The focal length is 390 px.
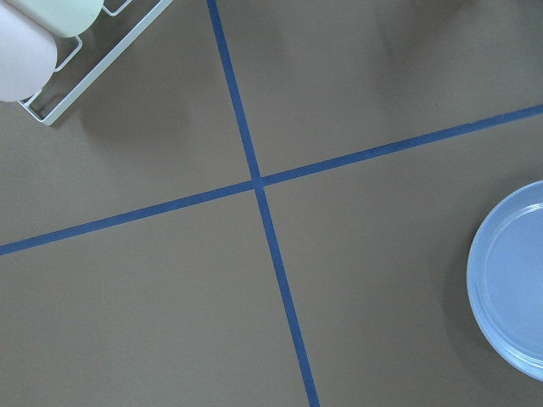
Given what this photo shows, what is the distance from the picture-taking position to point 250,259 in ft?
1.345

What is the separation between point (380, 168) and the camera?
16.24 inches

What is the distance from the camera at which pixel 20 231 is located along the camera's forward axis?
0.420 meters

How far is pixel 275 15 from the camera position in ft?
1.403

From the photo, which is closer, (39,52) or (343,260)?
(39,52)

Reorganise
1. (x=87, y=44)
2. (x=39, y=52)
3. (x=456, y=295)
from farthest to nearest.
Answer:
(x=87, y=44), (x=456, y=295), (x=39, y=52)

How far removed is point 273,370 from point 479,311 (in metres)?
0.217

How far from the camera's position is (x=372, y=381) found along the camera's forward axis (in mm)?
398

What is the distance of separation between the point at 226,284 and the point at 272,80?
22.1cm

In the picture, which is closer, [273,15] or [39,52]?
[39,52]

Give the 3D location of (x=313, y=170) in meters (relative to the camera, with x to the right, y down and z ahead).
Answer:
(0.044, -0.038, 0.415)

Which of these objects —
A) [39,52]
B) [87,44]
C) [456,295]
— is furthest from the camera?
[87,44]

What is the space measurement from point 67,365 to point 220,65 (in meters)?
0.353

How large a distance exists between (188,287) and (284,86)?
0.236m

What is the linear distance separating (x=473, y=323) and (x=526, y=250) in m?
0.092

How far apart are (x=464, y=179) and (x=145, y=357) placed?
1.239 feet

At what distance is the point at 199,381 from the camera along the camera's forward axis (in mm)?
403

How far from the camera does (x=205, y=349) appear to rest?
1.329 feet

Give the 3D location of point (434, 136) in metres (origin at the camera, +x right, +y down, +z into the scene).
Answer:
(0.170, -0.073, 0.413)

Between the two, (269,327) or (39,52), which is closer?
(39,52)

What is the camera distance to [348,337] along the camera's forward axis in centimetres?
40.2

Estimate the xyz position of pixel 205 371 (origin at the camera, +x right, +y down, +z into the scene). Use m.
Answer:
(-0.068, 0.170, 0.403)

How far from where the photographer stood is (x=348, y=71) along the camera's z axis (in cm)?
42.0
